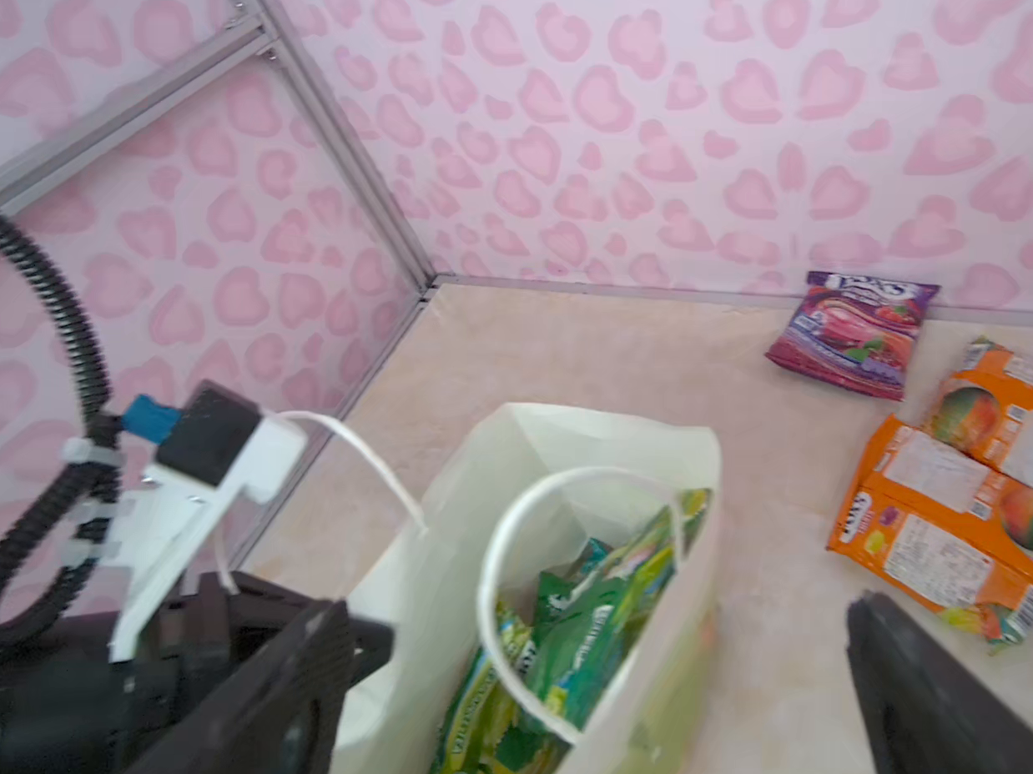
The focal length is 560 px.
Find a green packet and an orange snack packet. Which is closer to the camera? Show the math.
Green packet: pixel (587, 643), depth ~ 30.6 cm
Orange snack packet: pixel (954, 531), depth ~ 42.2 cm
Comparison: 30.6 < 42.2
Closer: green packet
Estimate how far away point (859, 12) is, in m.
0.47
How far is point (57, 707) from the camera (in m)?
0.19
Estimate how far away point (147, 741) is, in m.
0.19
